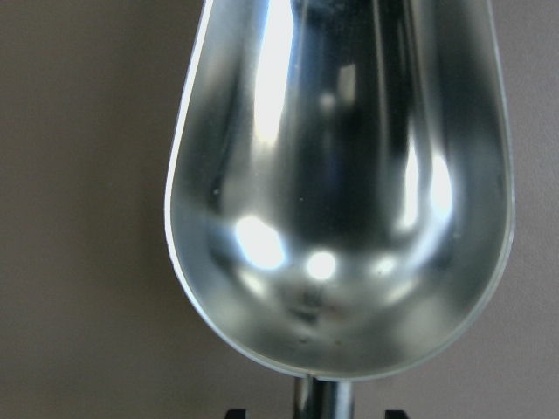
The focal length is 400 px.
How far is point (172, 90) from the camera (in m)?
0.149
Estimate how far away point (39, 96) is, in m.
0.152
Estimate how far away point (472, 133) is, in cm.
12.1
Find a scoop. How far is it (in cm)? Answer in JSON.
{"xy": [341, 192], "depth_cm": 13.7}
